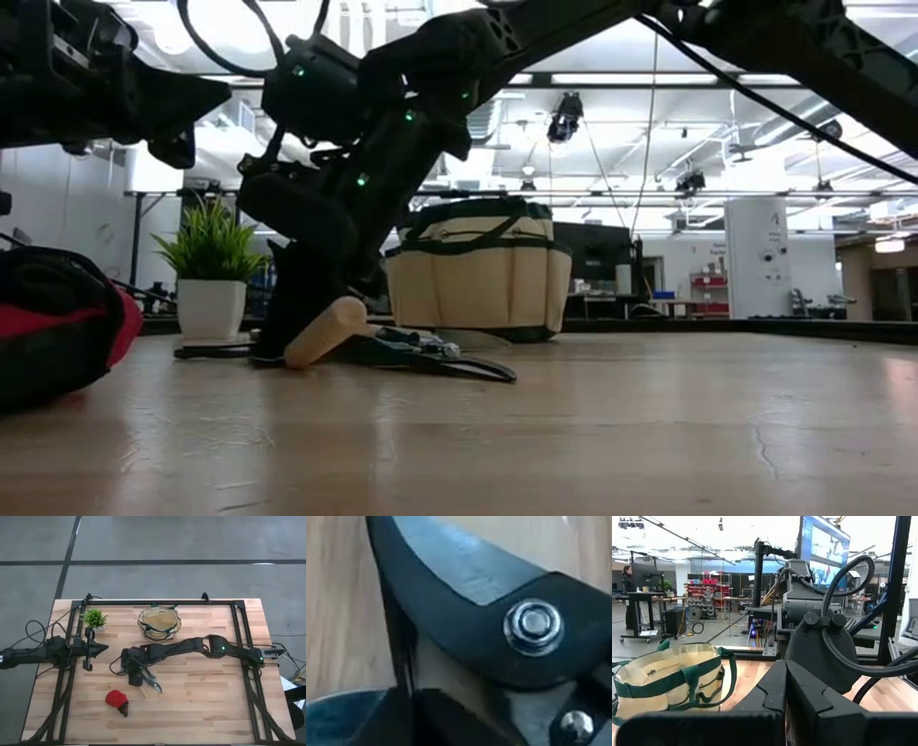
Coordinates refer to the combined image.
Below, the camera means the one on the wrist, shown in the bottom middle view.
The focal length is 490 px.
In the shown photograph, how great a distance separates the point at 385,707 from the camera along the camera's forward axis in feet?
0.302

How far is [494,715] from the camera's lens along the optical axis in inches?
3.96

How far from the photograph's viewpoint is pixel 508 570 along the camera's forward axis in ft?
0.337

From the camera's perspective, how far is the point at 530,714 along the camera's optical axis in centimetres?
9.9

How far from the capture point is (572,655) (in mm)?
98

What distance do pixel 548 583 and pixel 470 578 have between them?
0.015 metres

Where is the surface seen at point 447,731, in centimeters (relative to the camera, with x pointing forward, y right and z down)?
(8.4, -0.2, 1.7)

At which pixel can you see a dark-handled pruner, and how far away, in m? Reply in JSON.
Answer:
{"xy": [545, 651], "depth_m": 0.098}

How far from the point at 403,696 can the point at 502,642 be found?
0.023 m

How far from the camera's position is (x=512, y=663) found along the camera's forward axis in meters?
0.098

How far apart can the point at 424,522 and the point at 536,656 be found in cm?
3.7

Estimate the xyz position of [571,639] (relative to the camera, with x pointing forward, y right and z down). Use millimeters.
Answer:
(99, 21, 2)

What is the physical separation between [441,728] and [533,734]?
0.070ft

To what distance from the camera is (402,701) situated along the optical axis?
9.6cm

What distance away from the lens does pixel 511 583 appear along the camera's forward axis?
10.2cm
